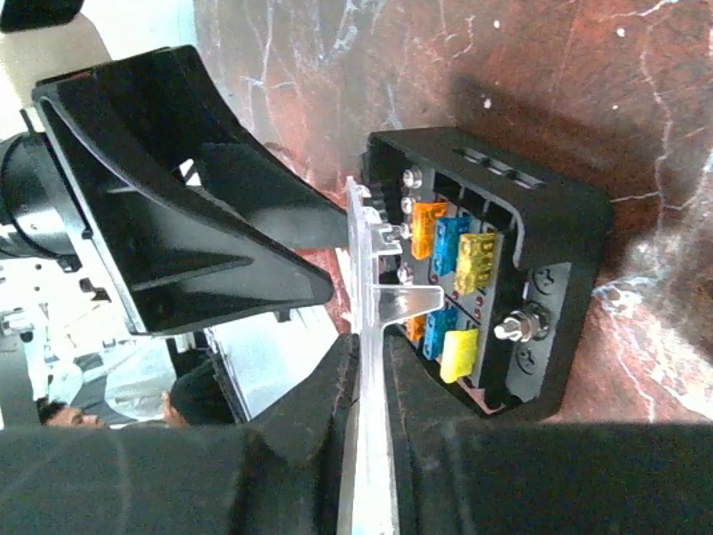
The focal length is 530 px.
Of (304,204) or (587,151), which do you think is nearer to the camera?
(587,151)

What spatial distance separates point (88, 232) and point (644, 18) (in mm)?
189

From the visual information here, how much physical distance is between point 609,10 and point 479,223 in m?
0.06

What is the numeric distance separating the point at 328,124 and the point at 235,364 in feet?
2.07

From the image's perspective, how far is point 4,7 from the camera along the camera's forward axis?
18.6 cm

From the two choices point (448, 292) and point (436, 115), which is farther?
point (436, 115)

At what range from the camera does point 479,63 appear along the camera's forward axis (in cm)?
17.9

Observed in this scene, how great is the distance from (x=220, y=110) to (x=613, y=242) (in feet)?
0.61

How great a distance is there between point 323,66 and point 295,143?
3.20 inches

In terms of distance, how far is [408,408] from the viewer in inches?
3.43

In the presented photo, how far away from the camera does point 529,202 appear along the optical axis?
0.434 ft

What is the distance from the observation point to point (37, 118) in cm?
18.8

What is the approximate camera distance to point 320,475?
0.05m

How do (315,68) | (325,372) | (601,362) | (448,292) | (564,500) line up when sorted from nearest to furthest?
(564,500)
(325,372)
(601,362)
(448,292)
(315,68)

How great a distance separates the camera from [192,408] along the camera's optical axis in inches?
48.32

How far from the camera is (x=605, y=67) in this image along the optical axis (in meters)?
0.13

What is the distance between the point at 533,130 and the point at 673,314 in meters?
0.07

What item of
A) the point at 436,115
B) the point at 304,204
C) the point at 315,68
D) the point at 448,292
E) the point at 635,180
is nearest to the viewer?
the point at 635,180

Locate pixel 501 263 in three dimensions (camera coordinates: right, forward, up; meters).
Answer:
(0.041, 0.147, 0.001)

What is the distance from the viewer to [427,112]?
8.43 inches

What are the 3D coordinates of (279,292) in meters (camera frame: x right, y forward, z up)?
(-0.031, 0.210, -0.010)

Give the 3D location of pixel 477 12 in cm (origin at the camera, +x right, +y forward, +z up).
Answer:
(4.1, 17.5, 8.5)

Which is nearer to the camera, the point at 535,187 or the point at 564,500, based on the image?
the point at 564,500
